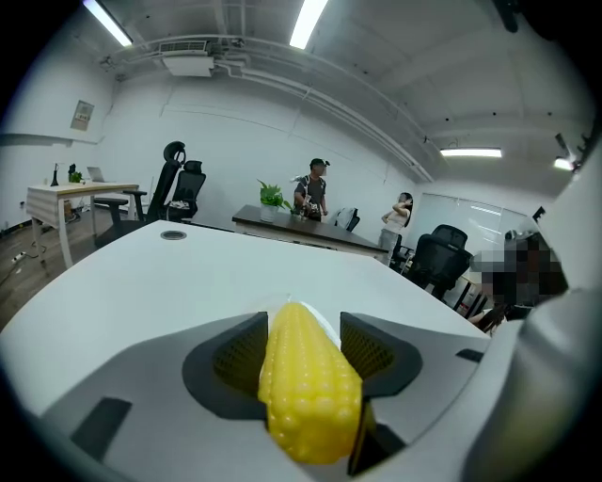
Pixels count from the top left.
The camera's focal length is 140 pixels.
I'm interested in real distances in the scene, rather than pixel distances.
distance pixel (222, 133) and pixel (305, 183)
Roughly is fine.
The distance is about 1.8 metres.
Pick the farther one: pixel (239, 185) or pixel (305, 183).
The more distant is pixel (239, 185).
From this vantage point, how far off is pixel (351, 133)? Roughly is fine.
That's 2.5 metres.
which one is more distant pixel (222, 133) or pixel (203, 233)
Looks like pixel (222, 133).
